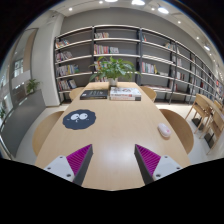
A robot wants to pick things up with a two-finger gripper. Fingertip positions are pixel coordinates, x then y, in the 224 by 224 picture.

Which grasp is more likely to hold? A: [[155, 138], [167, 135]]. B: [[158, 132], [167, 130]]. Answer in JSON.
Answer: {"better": "B", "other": "finger_hits_object"}

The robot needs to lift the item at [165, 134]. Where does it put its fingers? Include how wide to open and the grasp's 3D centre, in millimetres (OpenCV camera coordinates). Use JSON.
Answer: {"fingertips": [[157, 131], [171, 135]], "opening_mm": 87, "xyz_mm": [268, 112, 381]}

